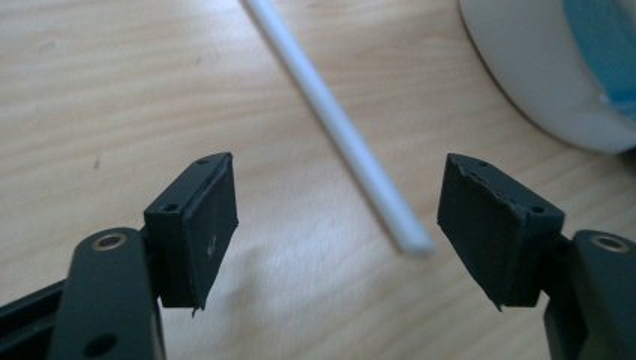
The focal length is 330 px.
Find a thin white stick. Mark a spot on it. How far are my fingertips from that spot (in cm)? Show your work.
Where the fingertips would meet: pixel (347, 185), depth ≈ 11.2 cm
Thin white stick: pixel (410, 234), depth ≈ 14.1 cm
Forward = object depth − fingertip depth = 14.1 − 11.2 = 2.9 cm
Right of the fingertips ≈ 3.0 cm
Down from the fingertips ≈ 2.2 cm
Total distance = √(forward² + right² + down²) = √(2.9² + 3.0² + 2.2²) = 4.7 cm
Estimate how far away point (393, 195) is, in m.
0.145
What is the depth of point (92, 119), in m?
0.160
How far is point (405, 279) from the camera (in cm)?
13.5
